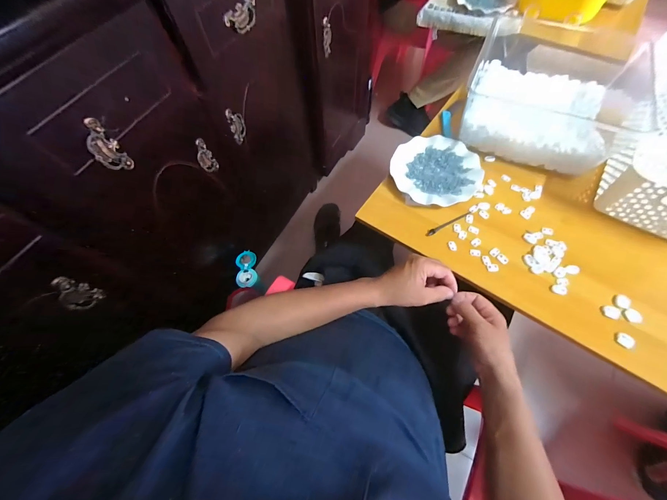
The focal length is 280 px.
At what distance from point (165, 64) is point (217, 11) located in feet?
0.482

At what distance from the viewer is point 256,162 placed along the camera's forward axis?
818 mm

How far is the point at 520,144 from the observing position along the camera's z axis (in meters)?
0.558

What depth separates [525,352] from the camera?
0.906 meters

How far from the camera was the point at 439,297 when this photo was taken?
0.438 metres

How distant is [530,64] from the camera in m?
1.216

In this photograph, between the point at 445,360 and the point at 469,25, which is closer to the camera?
the point at 445,360

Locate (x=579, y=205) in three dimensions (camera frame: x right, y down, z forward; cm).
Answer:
(49.3, -8.9, 56.4)

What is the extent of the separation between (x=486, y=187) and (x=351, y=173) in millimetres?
754

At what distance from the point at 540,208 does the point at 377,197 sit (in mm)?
320

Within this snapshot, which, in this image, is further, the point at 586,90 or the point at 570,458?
the point at 570,458

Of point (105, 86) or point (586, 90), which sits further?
point (586, 90)

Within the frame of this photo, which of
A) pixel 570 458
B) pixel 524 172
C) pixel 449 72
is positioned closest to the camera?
pixel 524 172

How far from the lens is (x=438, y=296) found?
437 mm

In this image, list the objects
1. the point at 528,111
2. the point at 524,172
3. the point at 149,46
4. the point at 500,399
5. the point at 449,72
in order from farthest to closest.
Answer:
1. the point at 449,72
2. the point at 528,111
3. the point at 524,172
4. the point at 149,46
5. the point at 500,399

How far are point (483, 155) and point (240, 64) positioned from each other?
56.8cm

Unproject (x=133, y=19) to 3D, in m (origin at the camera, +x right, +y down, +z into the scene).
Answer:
(-0.281, -0.325, 0.396)

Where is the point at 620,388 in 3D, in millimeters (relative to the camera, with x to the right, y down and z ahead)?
(785, 380, 773)

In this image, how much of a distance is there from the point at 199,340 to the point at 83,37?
391 millimetres

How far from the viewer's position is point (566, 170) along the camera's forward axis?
56.5 cm

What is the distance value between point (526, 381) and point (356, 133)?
111.6 cm

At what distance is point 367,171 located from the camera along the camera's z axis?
1.291m

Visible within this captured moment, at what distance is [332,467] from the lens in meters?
0.219
